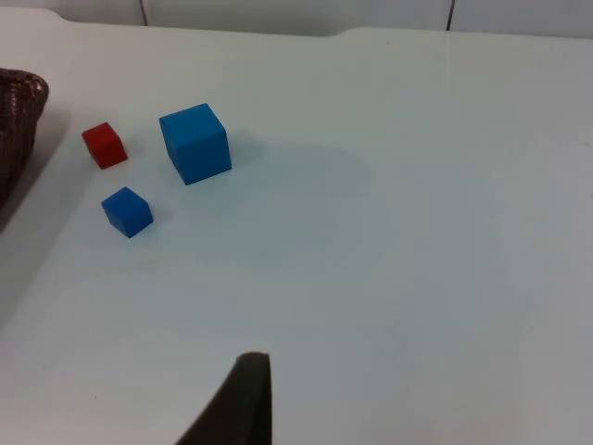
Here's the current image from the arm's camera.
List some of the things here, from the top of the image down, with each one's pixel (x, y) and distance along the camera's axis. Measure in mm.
1. red cube: [102, 142]; 551 mm
2. small blue cube: [196, 143]; 518 mm
3. small blue cube: [127, 211]; 492 mm

